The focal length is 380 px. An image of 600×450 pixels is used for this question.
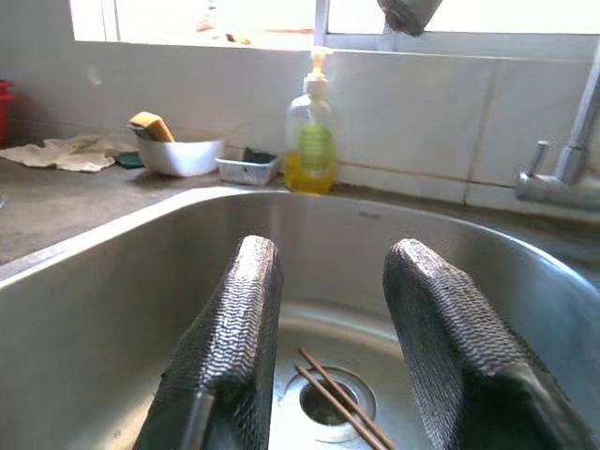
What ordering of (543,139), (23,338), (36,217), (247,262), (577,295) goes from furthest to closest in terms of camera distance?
(543,139), (36,217), (577,295), (23,338), (247,262)

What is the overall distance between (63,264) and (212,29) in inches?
26.77

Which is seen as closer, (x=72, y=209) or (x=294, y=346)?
(x=72, y=209)

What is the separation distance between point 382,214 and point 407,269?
0.425 meters

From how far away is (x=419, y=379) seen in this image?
79mm

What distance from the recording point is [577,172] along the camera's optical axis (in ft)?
1.216

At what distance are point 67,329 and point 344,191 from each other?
14.50 inches

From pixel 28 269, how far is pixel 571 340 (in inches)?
17.72

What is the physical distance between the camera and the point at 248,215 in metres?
0.518

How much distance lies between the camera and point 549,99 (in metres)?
0.447

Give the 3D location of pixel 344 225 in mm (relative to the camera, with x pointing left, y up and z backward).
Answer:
(-59, -6, -521)

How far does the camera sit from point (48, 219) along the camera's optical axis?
39.0 cm

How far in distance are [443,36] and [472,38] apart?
38 mm

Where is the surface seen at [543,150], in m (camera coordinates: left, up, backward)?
(-0.233, 0.068, -0.367)

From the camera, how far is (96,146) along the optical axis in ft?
2.298

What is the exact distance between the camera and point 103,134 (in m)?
0.743

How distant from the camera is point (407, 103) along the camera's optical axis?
507 mm

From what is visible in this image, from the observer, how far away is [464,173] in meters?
0.509

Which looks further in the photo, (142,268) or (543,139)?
(543,139)

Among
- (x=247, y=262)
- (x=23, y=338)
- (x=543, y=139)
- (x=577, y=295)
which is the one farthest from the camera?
(x=543, y=139)

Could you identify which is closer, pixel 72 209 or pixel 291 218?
pixel 72 209

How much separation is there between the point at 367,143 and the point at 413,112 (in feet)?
0.246

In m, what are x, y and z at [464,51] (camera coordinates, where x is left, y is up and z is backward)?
(-0.218, 0.227, -0.507)
